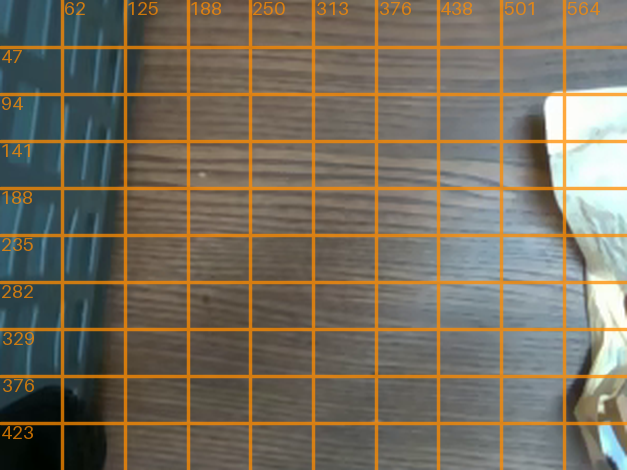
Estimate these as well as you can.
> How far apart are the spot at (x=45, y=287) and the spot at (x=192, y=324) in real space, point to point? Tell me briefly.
Roughly 84mm.
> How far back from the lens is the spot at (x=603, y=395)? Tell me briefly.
284mm, roughly.
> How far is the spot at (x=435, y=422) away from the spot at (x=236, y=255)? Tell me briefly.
123mm
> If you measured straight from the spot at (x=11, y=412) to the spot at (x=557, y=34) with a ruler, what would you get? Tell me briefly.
301mm
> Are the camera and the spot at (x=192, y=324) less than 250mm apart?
no
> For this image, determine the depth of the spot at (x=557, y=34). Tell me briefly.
318mm.
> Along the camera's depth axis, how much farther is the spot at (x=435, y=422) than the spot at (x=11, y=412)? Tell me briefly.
229mm more distance.
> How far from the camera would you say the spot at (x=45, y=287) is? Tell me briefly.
Around 274mm.
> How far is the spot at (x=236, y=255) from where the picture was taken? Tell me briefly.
The spot at (x=236, y=255) sits about 339mm away.
